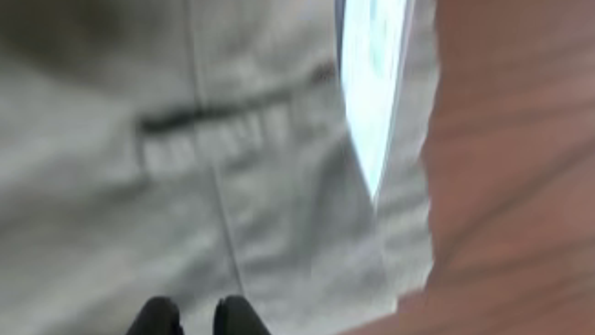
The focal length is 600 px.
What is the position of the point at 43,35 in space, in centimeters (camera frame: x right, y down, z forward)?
(-5.2, -2.7, 11.4)

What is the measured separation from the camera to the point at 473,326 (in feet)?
0.839

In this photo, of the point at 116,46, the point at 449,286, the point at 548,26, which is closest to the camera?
the point at 116,46

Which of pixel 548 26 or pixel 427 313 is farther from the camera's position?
pixel 427 313

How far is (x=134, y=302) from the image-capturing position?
15.9 centimetres

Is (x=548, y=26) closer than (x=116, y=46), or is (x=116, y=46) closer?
(x=116, y=46)

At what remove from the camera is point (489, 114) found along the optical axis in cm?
19.8

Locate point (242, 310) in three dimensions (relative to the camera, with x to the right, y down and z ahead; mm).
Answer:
(-8, 21, 89)

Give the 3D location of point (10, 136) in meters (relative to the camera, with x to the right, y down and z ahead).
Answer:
(-0.063, -0.007, 0.123)

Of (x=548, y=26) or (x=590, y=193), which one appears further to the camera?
(x=590, y=193)

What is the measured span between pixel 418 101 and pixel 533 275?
11.3 cm

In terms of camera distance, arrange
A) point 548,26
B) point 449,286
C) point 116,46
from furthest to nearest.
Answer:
point 449,286
point 548,26
point 116,46

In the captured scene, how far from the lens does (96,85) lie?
126mm

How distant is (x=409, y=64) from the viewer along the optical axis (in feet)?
0.553

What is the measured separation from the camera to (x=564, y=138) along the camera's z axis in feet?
0.722

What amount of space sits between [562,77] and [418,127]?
57 mm

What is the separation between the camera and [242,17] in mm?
133

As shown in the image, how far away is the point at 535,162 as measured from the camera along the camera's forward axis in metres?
0.220

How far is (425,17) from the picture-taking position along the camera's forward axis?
165 millimetres

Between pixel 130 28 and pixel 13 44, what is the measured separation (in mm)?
25

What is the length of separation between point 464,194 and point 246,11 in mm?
113

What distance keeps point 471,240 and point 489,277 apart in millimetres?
25

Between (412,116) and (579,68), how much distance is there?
6.5cm
